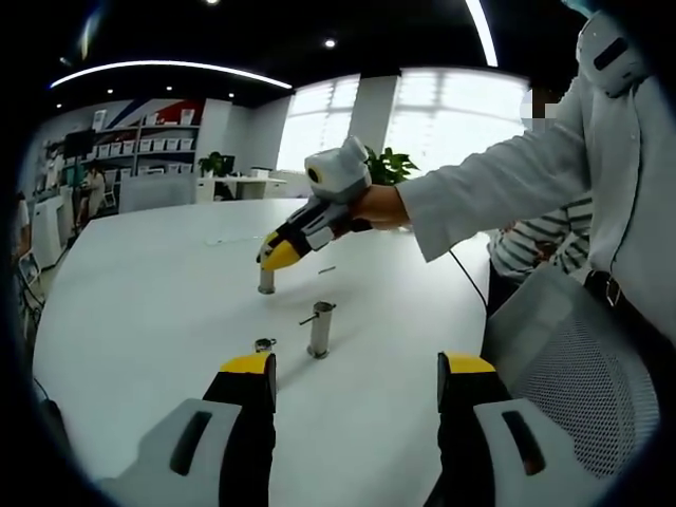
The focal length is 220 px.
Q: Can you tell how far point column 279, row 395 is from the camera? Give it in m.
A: 0.17
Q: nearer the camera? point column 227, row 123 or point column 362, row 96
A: point column 362, row 96
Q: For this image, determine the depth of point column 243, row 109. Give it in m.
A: 4.17
